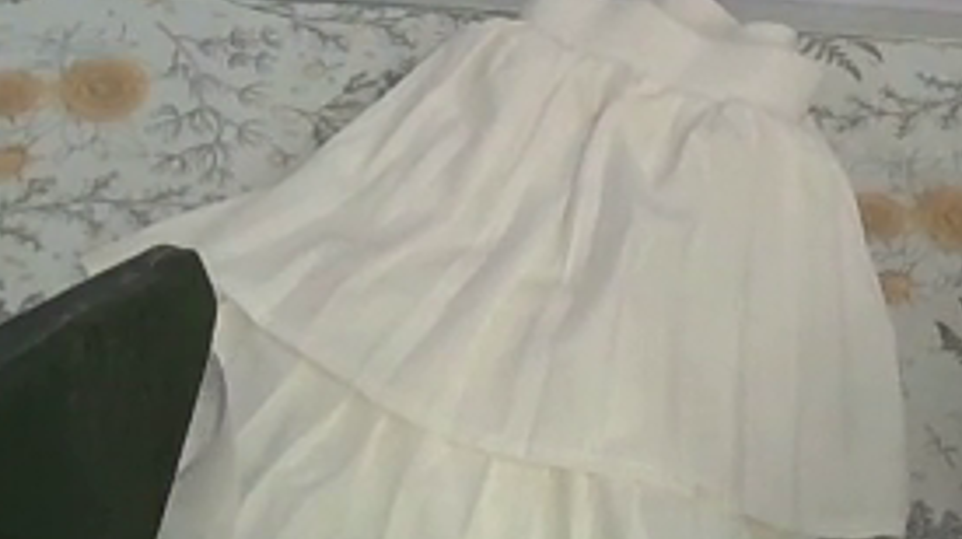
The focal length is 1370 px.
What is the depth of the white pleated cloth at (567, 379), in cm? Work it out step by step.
True size ≈ 26.5 cm
Endpoints: (240, 470), (877, 293)
Size in the image = sqrt((877 - 240)^2 + (470 - 293)^2) = 661 px
Depth = focal length * true size / size in the image = 1370 * 26.5 / 661 = 54.9 cm
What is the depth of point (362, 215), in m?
0.566
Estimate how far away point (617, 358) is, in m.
0.517
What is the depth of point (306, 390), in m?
0.510
